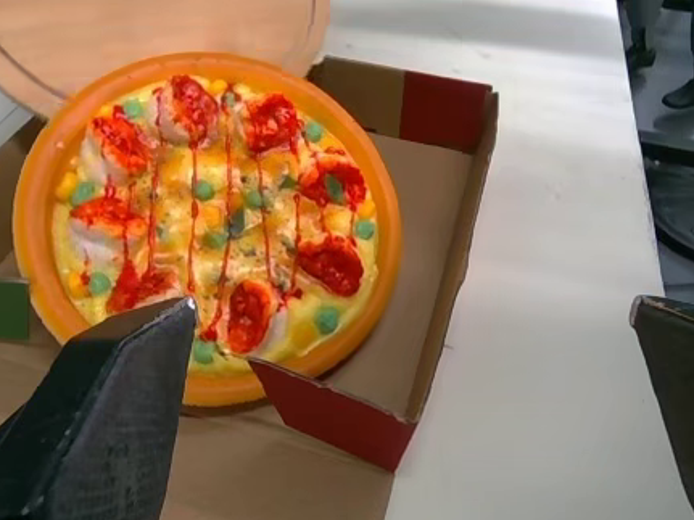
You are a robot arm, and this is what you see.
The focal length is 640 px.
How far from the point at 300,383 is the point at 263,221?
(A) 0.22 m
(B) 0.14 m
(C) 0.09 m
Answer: (C)
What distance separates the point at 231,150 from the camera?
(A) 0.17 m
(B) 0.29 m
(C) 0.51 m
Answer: (B)
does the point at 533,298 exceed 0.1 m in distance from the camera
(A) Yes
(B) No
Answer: (A)
